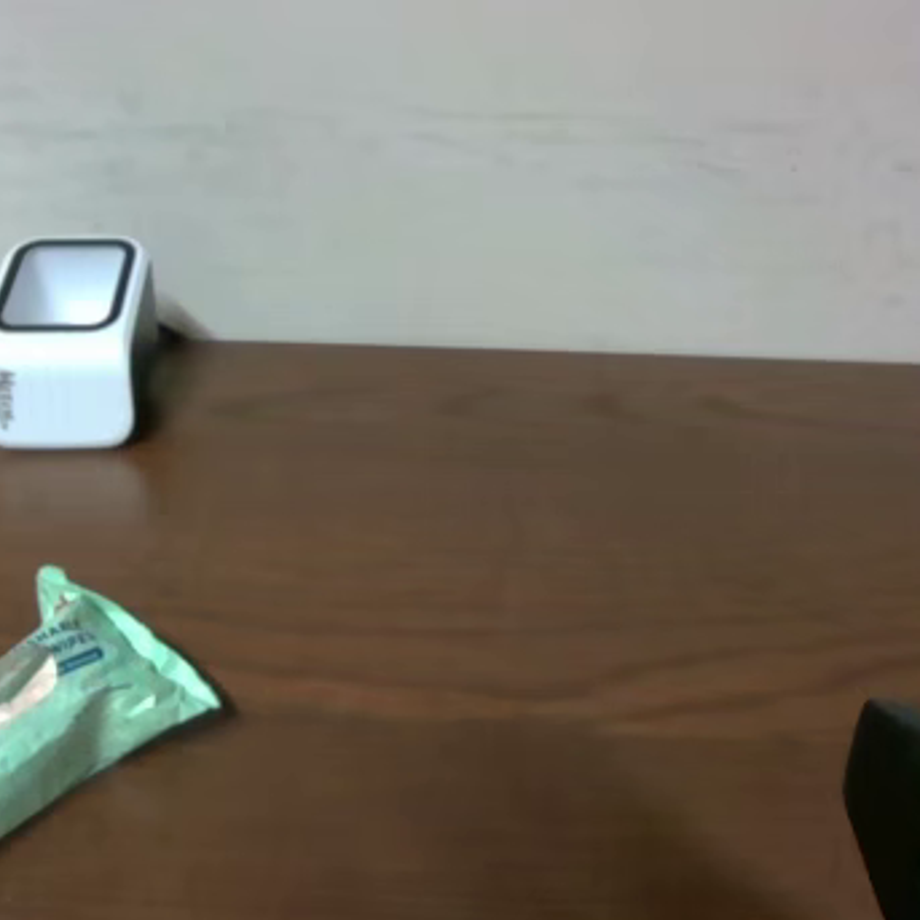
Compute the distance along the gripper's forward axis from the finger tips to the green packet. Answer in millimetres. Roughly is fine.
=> ~151 mm
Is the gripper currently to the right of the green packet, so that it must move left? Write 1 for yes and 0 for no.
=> 1
